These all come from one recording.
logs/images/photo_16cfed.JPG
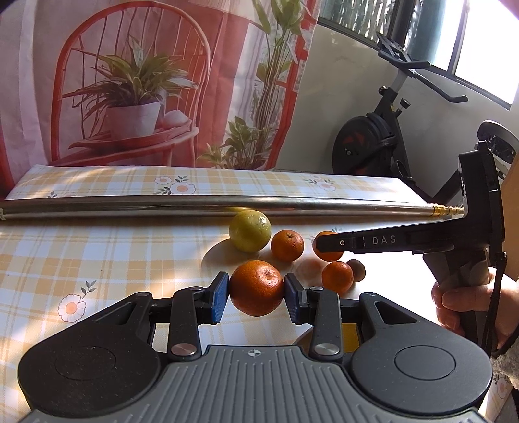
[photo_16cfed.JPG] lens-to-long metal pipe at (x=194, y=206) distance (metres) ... 0.288
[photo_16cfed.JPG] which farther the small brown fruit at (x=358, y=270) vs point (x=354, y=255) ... point (x=354, y=255)
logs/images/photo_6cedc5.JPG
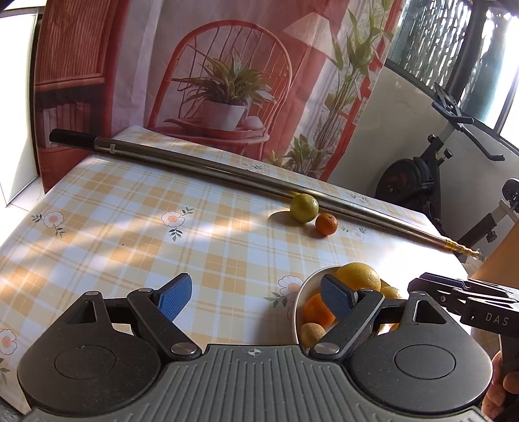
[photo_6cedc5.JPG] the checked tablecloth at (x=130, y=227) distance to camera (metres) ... 0.273
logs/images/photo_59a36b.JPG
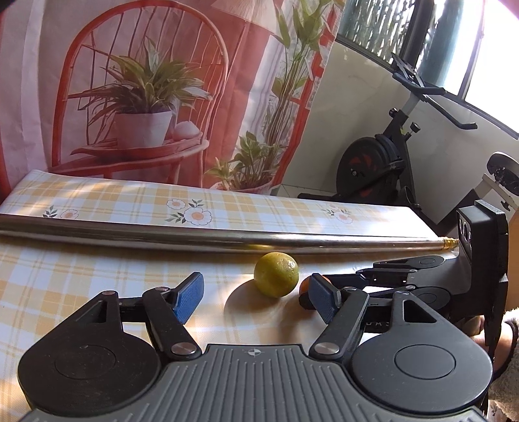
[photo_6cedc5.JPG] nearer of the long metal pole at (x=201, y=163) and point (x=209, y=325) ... point (x=209, y=325)
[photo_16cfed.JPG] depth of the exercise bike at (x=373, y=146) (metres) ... 1.118
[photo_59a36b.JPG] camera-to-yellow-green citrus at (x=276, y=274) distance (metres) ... 0.232
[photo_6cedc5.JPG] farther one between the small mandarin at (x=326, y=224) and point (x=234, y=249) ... small mandarin at (x=326, y=224)
